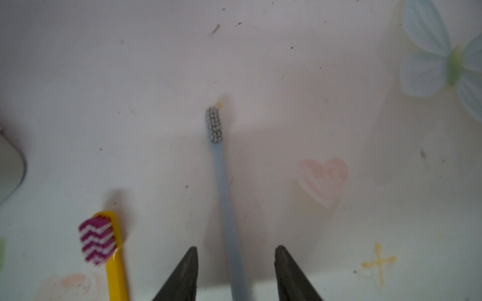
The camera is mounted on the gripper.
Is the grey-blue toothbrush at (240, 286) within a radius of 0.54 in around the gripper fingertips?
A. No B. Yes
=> A. No
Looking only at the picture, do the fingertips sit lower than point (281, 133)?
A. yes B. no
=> A. yes
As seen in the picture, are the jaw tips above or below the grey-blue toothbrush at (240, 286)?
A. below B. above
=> B. above
